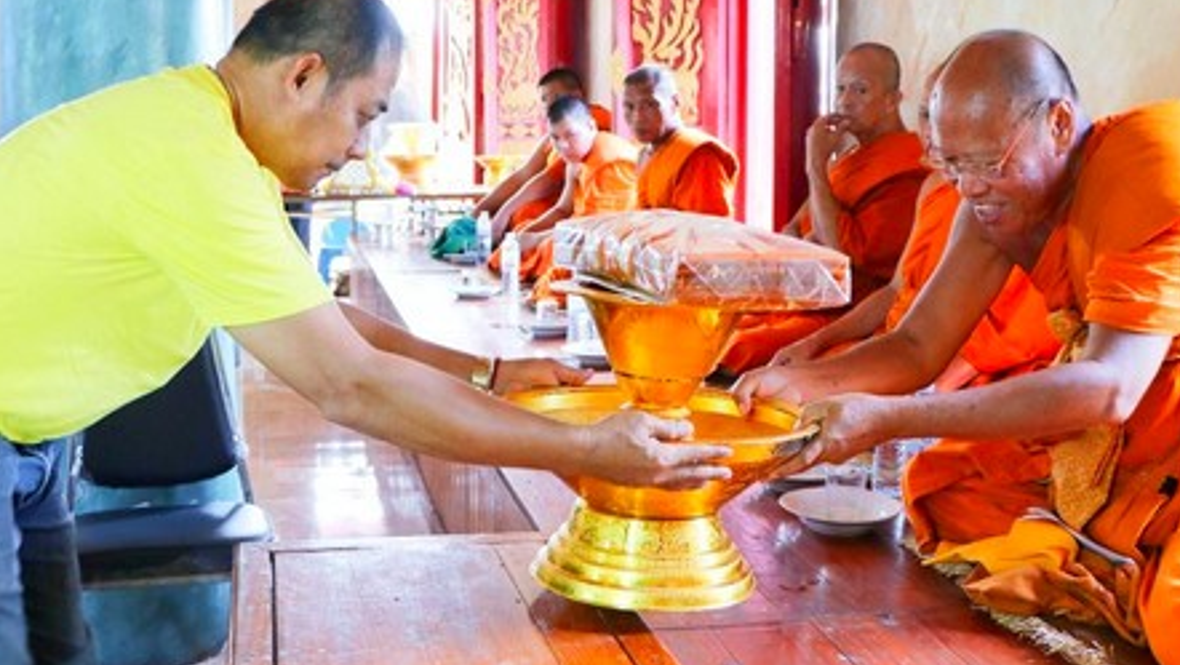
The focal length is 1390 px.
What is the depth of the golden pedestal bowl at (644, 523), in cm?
154.9
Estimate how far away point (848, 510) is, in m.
2.23
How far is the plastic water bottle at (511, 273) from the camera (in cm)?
503.5
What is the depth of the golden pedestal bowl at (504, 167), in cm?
912.5
